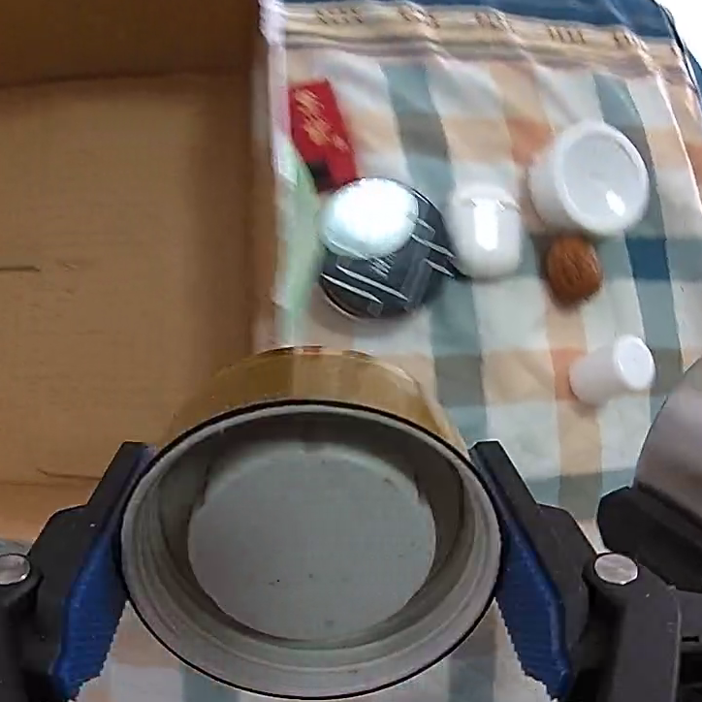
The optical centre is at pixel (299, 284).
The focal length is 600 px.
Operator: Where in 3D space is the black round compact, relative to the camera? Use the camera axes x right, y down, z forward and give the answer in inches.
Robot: (1.5, -0.6, 12.1)
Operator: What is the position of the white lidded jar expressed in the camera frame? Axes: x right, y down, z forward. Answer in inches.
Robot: (6.6, -2.8, 12.6)
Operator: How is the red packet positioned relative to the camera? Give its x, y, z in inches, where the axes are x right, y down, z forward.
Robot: (0.3, -3.7, 13.2)
